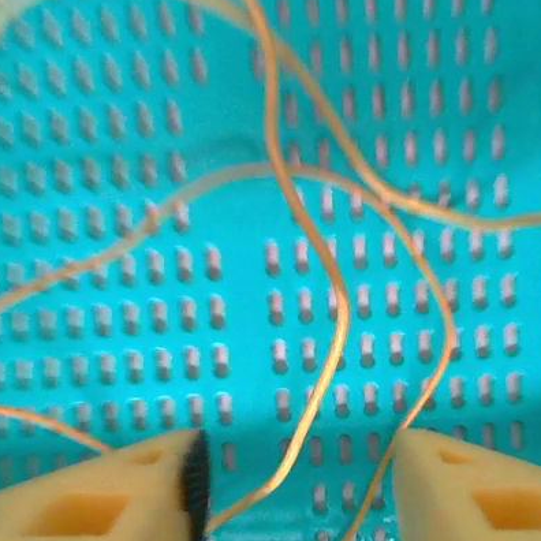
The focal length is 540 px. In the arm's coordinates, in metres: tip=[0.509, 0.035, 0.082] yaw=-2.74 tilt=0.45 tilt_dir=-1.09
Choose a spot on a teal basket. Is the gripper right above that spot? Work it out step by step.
Teal basket: at (538, 63)
Spot straight below the gripper: (307, 366)
Gap right in the picture ~ 0.070 m
Gap up in the picture ~ 0.092 m
Picture right, in the arm's axes = (cos(yaw), sin(yaw)) = (cos(-2.74), sin(-2.74)) = (-0.920, -0.391)
Picture up, in the arm's axes = (-sin(yaw), cos(yaw)) = (0.391, -0.920)
Move = gap right * picture right + gap up * picture up = 0.070 * (-0.920, -0.391) + 0.092 * (0.391, -0.920) = (-0.028, -0.112) m
New position = tip + move = (0.509, 0.035) + (-0.028, -0.112) = (0.481, -0.077) m
Distance to move = sqrt((-0.028)**2 + (-0.112)**2) = 0.115 m
Lined up (within 0.02 m)? 0.115 >= 0.02, so no
